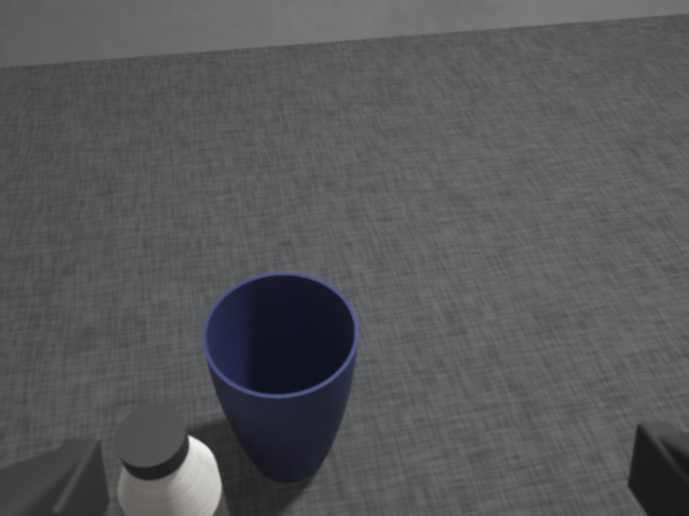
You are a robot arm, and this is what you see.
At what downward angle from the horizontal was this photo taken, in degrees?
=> 47 degrees
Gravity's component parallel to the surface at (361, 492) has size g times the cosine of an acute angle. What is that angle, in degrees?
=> 90 degrees
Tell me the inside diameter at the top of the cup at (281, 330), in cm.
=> 7.9 centimetres
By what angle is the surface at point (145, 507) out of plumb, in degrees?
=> 20 degrees
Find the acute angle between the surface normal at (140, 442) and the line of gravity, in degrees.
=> 0 degrees
